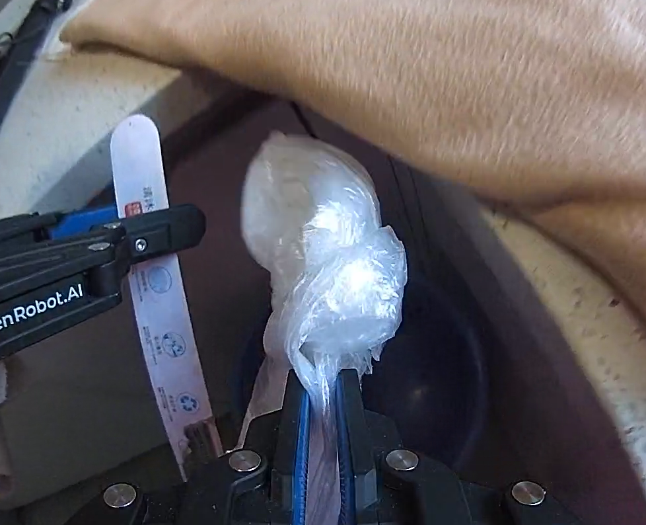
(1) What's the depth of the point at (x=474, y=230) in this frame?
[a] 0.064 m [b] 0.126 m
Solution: b
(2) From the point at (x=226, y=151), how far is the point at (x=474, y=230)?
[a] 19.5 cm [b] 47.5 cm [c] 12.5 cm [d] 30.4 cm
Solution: a
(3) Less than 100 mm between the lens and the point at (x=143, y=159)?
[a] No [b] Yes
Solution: a
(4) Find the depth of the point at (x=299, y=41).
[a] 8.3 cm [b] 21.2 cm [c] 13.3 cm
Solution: c
